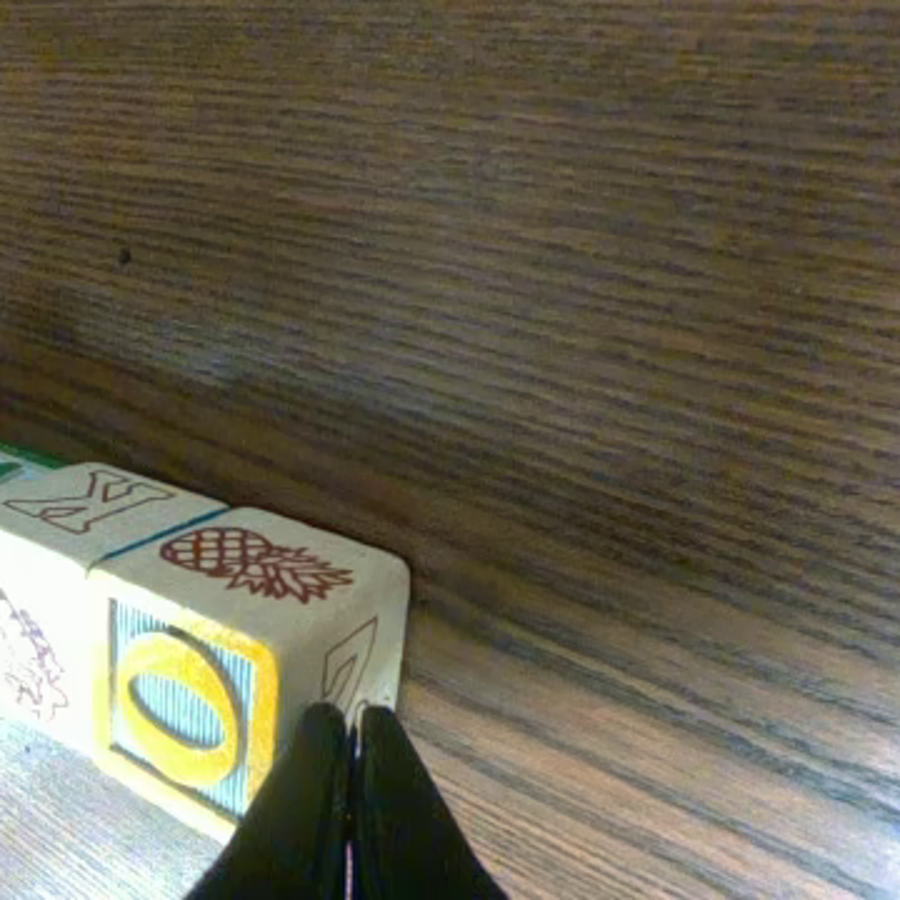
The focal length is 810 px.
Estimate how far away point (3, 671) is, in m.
0.12
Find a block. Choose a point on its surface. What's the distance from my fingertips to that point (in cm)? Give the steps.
Where the fingertips would meet: pixel (343, 745), depth ≈ 9.5 cm
Block: pixel (248, 608), depth ≈ 9.6 cm
Forward = object depth - fingertip depth = 9.6 - 9.5 = 0.1 cm
Right of the fingertips ≈ -1.1 cm
Down from the fingertips ≈ -1.6 cm
Straight-line distance = √(forward² + right² + down²) = √(0.1² + (-1.1)² + (-1.6)²) = 1.9 cm
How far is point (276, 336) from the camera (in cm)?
11.7
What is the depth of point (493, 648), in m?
0.11
